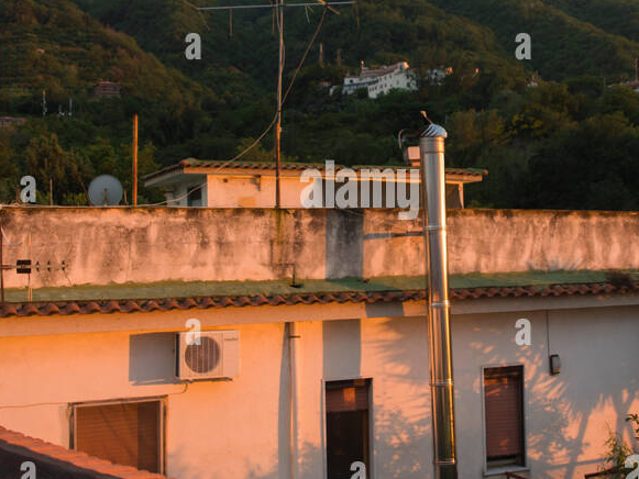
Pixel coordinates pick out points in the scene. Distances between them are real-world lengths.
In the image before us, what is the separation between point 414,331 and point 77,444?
3979mm

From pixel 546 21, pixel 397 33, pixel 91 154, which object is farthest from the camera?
pixel 546 21

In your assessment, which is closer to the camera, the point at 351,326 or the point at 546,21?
the point at 351,326

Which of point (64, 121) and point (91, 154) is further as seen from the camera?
point (64, 121)

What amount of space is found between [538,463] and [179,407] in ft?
15.1

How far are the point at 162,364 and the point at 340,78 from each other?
3977cm

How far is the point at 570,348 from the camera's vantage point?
35.4 feet

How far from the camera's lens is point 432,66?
159 feet

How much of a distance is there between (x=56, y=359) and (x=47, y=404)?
0.44m

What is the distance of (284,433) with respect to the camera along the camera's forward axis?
370 inches

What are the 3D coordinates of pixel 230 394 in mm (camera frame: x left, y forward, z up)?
(949, 9130, -1671)

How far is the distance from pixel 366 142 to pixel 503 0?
1394 inches

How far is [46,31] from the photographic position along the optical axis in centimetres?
5382

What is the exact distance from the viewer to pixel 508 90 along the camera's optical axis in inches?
1836

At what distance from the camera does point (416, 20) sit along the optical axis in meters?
50.5

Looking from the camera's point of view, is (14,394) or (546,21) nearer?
(14,394)

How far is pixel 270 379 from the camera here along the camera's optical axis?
30.7 feet

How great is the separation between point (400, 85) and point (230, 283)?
36.3 metres

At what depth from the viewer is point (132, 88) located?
4470 cm

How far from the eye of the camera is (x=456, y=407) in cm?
1003

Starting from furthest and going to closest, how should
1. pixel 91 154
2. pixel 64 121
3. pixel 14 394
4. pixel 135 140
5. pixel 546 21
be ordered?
pixel 546 21 > pixel 64 121 > pixel 91 154 > pixel 135 140 > pixel 14 394

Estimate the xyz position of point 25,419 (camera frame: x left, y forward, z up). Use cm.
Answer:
(281, 825, -172)

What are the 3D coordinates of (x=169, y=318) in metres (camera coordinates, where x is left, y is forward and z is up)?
(1.46, 8.37, -0.77)
